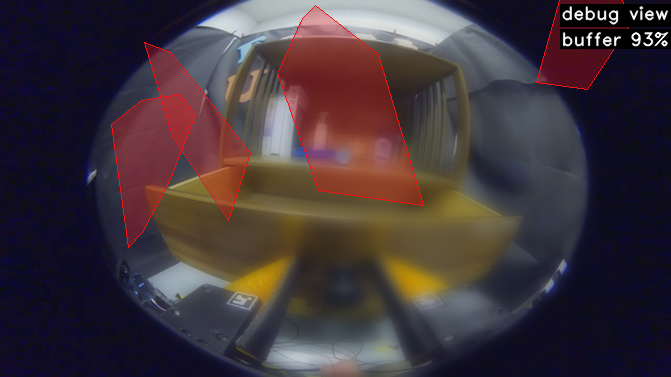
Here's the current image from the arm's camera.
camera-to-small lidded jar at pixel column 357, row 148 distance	54.2 centimeters
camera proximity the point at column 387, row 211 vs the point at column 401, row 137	the point at column 387, row 211
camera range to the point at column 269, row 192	41.9 centimeters
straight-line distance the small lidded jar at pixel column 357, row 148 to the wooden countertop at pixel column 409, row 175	27.7 centimeters
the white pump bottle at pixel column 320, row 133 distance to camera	55.6 centimeters
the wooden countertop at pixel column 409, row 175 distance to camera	30.7 centimeters
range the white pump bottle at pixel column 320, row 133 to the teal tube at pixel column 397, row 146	29.1 centimeters
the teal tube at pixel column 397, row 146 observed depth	59.6 centimeters
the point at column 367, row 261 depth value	13.5 centimeters
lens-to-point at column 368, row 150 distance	61.6 centimeters
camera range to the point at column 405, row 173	33.5 centimeters
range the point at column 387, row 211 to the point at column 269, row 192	31.2 centimeters
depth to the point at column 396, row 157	61.0 centimeters
